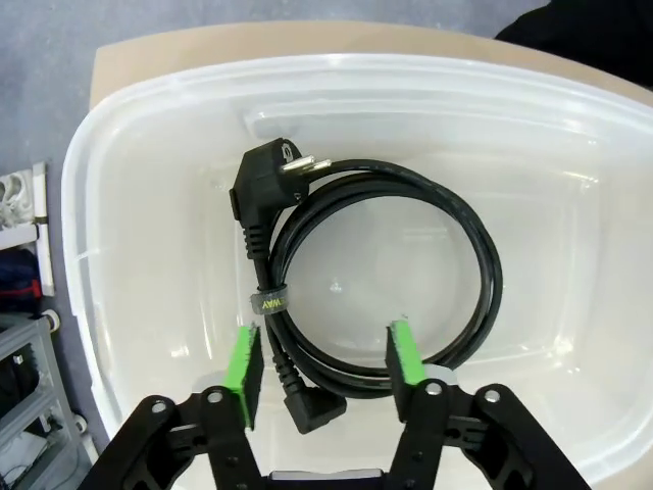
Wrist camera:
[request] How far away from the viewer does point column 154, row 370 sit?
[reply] 7.0 in
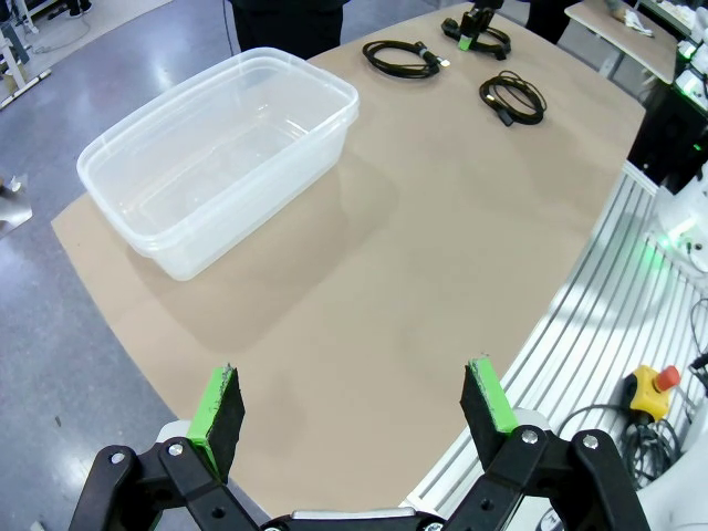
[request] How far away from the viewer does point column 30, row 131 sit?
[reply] 70.8 in
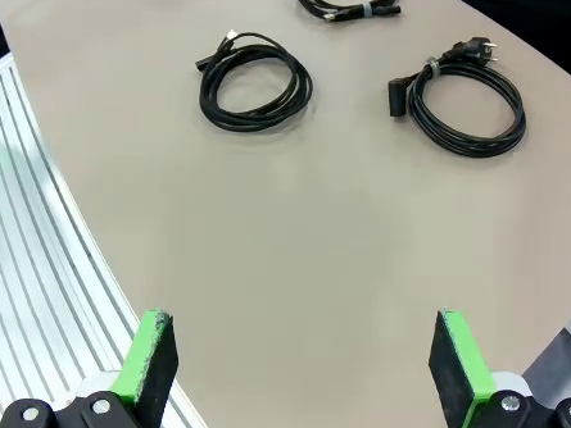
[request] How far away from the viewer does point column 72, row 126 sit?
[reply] 22.3 in
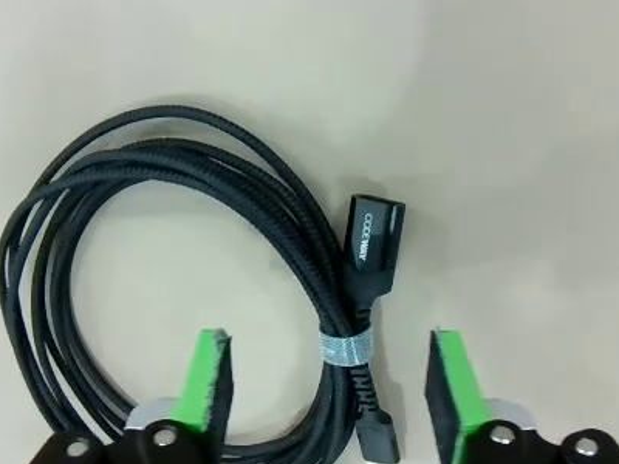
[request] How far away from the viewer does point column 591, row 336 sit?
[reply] 7.0 in
